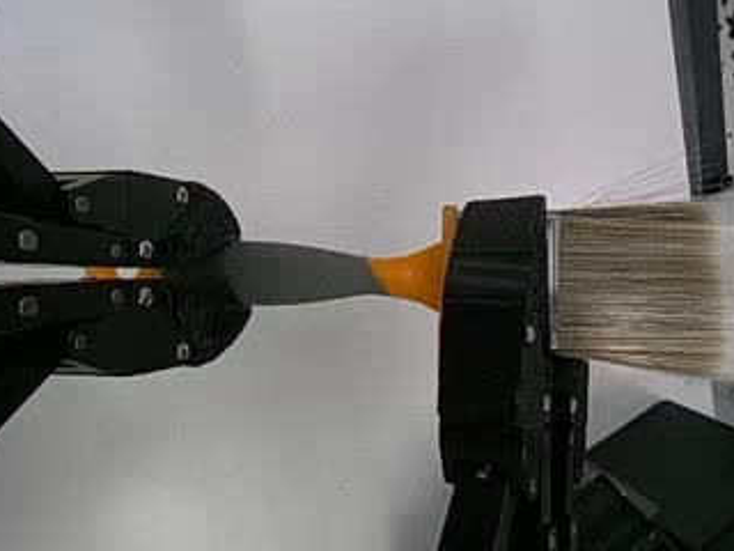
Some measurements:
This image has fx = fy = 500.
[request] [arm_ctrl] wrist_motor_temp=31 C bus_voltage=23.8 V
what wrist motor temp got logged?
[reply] 31 C
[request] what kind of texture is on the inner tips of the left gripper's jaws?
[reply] ridged
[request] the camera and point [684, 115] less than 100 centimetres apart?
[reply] no
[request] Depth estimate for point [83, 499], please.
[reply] approx. 30.8 centimetres
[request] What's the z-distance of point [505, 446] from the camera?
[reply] approx. 14.7 centimetres
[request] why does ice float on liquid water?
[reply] Water expands as it freezes, so ice is less dense than the liquid.
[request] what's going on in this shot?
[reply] Two black robot grippers are holding a paintbrush over a pale surface, one at the end of its handle and the other near the bristles.
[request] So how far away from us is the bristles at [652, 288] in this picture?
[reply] approx. 16.0 centimetres
